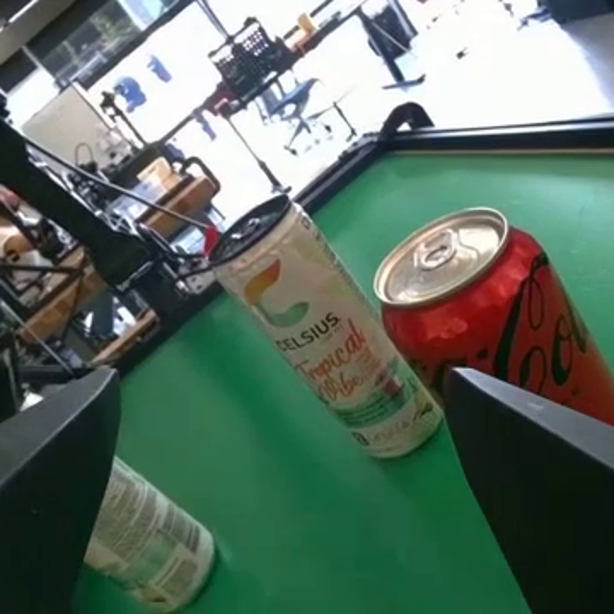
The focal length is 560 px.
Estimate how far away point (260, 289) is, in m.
0.274
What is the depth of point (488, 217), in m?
0.209
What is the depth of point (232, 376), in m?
0.559
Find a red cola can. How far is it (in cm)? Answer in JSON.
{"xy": [480, 314], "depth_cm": 18.9}
